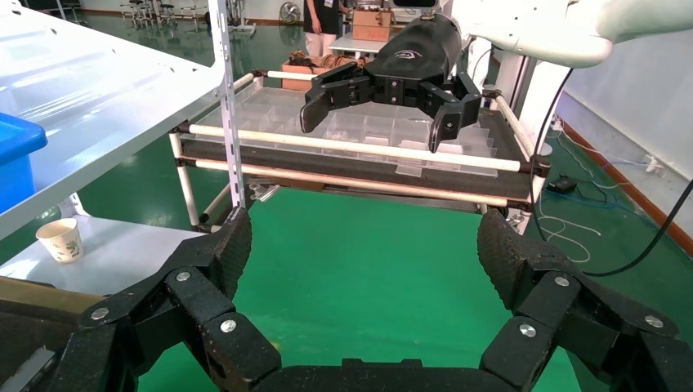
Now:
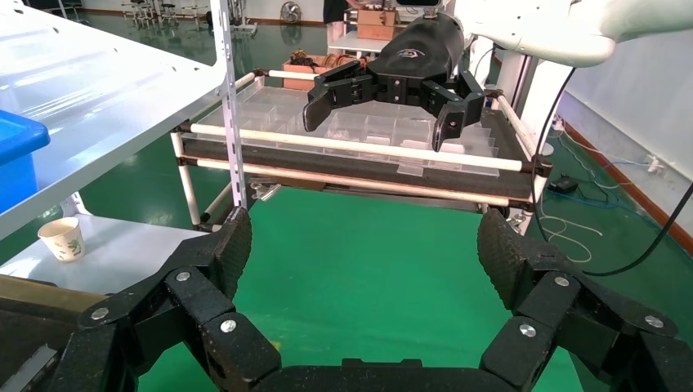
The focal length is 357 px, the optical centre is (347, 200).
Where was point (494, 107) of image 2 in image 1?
[492, 107]
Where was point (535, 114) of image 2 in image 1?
[533, 115]
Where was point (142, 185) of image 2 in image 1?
[141, 186]
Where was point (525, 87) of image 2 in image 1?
[524, 88]
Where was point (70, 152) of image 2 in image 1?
[68, 153]
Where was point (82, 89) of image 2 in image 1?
[80, 90]
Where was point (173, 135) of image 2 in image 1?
[172, 136]
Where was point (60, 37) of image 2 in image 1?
[58, 38]
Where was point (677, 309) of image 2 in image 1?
[675, 309]
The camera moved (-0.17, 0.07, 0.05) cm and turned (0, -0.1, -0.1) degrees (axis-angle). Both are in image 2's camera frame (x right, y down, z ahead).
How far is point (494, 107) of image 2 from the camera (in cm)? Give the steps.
In image 1: (492, 107)
Lens distortion: small
Corrected for the turn = (492, 107) rotated by (0, 0.1, 0.1) degrees = (493, 107)
Parallax in x = 493 - 494 = -1 px, too small to triangulate
Depth by eye ≈ 139.2 cm
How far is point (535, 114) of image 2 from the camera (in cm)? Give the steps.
In image 1: (533, 115)
Lens distortion: small
Corrected for the turn = (533, 115) rotated by (0, 0.1, 0.1) degrees = (534, 115)
Parallax in x = 534 - 535 = -1 px, too small to triangulate
Depth by eye ≈ 158.9 cm
